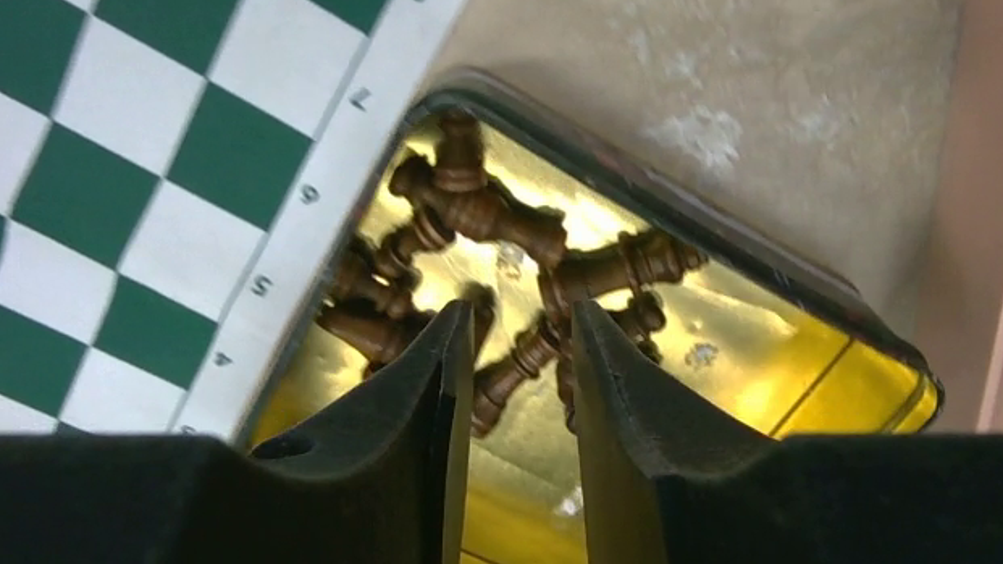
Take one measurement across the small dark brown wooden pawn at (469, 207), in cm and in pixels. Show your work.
Real size ~ 5.7 cm
Edge pixels: (393, 175), (566, 248)
Size in the image = sqrt((566 - 393)**2 + (248 - 175)**2) = 188 px
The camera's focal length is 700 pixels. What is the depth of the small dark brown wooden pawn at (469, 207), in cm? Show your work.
Distance from the camera = focal length * real size / size in the image = 700 * 5.7 / 188 = 21.2 cm
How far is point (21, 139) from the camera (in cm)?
22.0
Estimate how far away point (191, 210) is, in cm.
22.9
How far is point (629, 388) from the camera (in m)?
0.095
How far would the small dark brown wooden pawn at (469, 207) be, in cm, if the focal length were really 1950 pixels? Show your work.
Distance from the camera = focal length * real size / size in the image = 1950 * 5.7 / 188 = 59.1 cm
